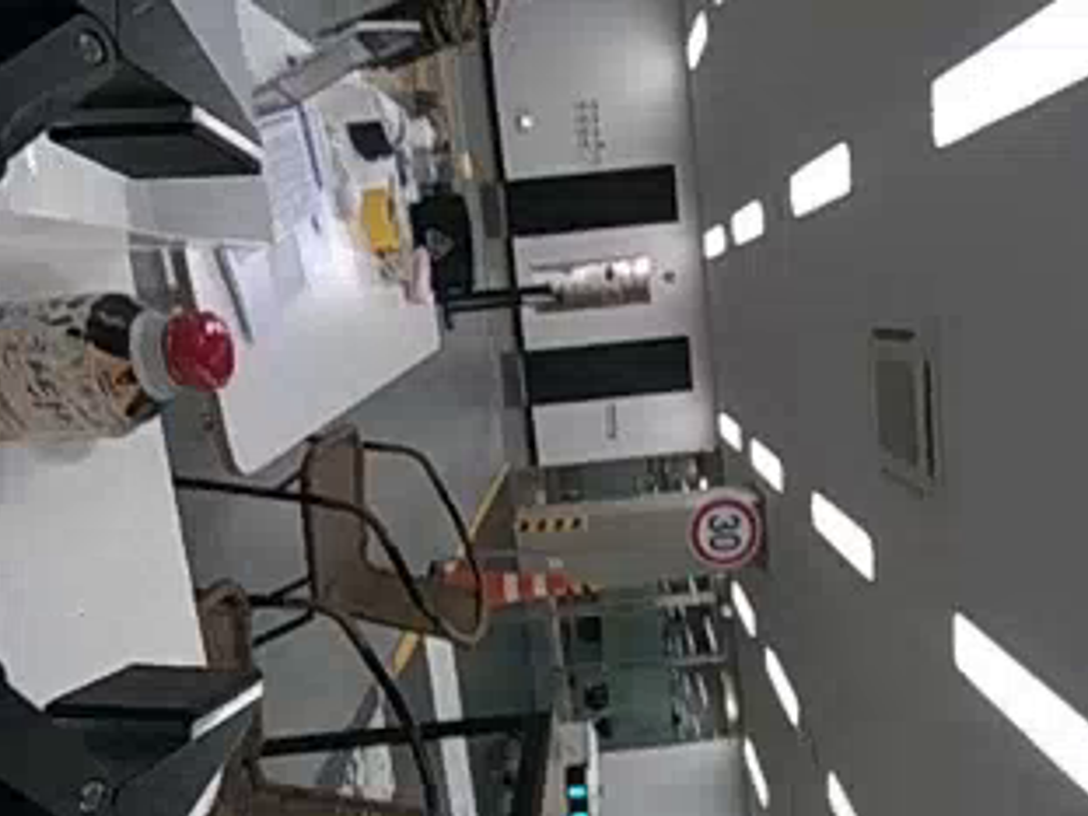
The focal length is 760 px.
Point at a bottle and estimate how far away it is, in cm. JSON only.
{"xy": [89, 358], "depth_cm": 33.4}
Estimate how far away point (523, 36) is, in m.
8.053
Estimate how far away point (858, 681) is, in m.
5.004
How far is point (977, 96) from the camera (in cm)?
286.9
